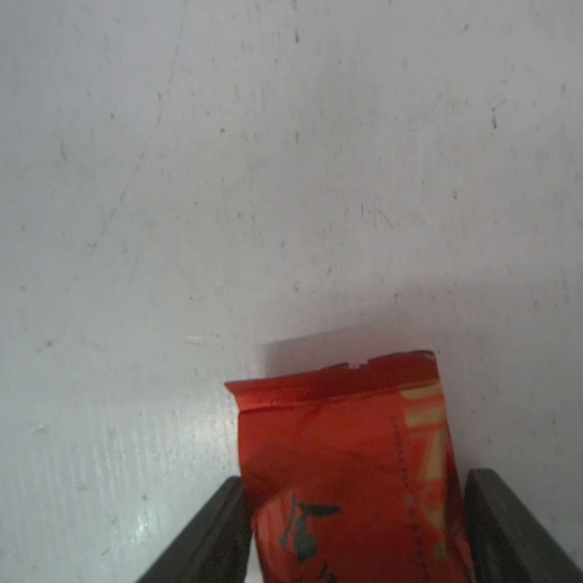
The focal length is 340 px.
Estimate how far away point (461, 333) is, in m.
0.10
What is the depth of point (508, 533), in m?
0.07
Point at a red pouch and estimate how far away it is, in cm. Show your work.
Location: (351, 485)
Edges: (247, 499), (454, 464)
Span in the image = sqrt((454 - 247)^2 + (499 - 464)^2) = 210 px
Real span ≈ 4.8 cm
Distance from the camera = focal length * real span / span in the image = 340 * 4.8 / 210 = 7.8 cm
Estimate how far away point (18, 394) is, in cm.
11.5
